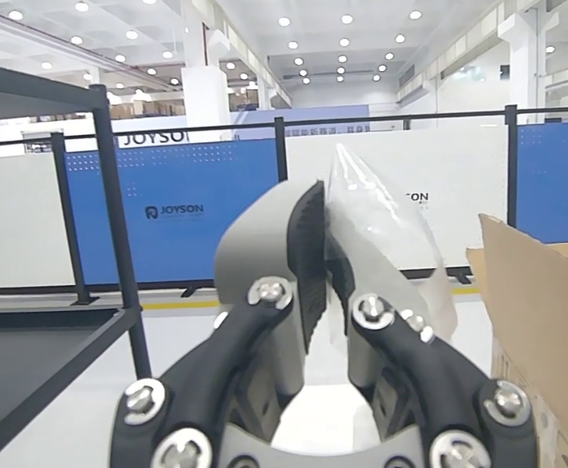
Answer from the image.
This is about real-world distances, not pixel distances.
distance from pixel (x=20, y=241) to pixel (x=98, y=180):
72 cm.
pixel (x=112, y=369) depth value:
187 cm.
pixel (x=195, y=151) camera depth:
243 cm.
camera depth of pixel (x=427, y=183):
230 cm.
